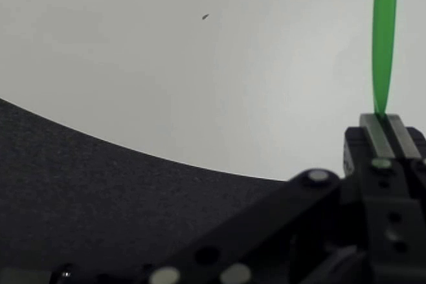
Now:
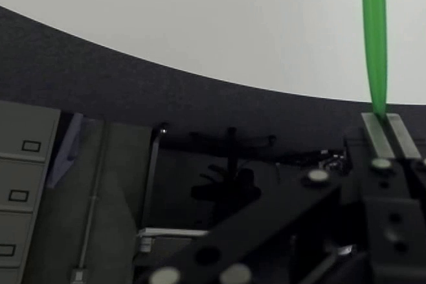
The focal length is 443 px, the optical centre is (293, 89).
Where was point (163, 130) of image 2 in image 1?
[66, 273]
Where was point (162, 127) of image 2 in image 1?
[64, 270]
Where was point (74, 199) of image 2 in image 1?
out of view
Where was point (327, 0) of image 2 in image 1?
[296, 54]
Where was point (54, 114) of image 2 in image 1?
out of view
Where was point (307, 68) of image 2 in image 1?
[267, 141]
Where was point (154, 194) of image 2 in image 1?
out of view
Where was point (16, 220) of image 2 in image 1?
out of view
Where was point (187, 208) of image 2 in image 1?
out of view
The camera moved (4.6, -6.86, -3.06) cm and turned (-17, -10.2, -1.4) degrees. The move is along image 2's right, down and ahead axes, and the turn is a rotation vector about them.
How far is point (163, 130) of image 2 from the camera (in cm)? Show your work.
In image 1: (66, 273)
Lens distortion: small
Corrected for the turn = (66, 273) rotated by (17, 10.2, 1.4) degrees = (168, 121)
Parallax in y = 121 − 130 = -9 px, too small to triangulate
Depth ≈ 340.1 cm
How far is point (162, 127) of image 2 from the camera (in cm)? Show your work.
In image 1: (64, 270)
Lens distortion: small
Corrected for the turn = (64, 270) rotated by (17, 10.2, 1.4) degrees = (166, 118)
Parallax in y = 118 − 127 = -9 px, too small to triangulate
Depth ≈ 333.9 cm
